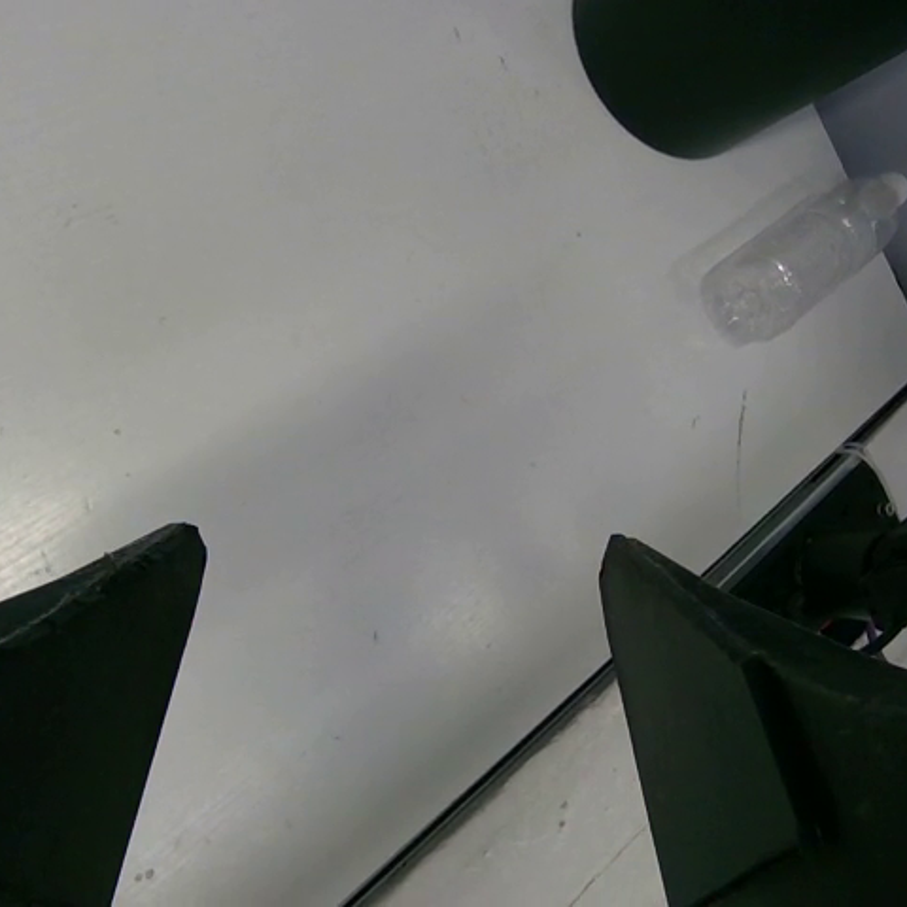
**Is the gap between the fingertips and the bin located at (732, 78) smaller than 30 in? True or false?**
true

